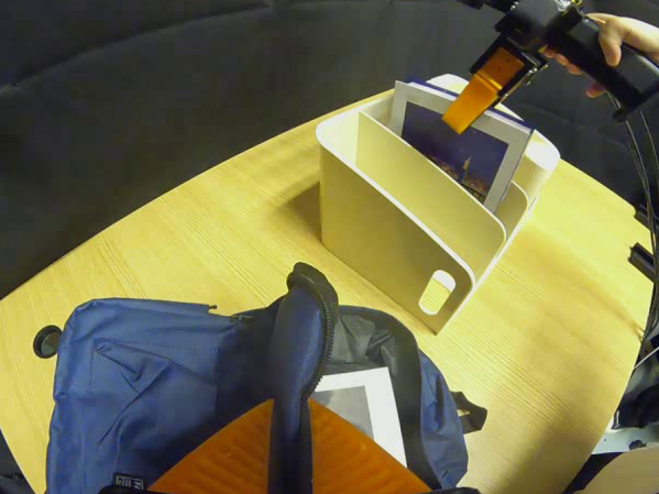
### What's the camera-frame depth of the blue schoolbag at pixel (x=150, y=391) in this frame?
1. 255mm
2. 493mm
1

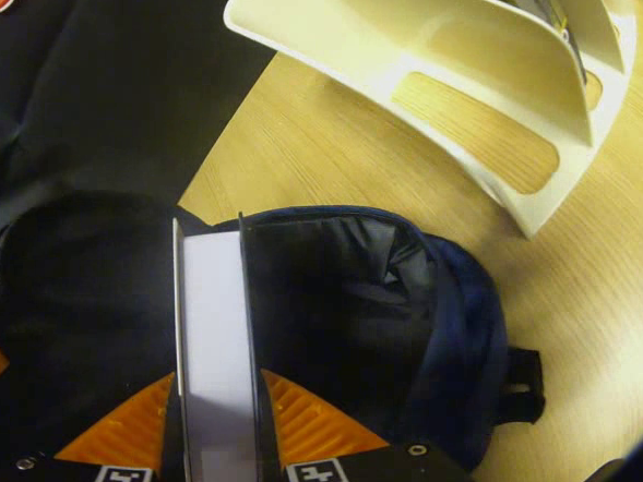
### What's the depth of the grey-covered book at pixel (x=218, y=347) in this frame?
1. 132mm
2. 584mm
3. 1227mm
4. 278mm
1

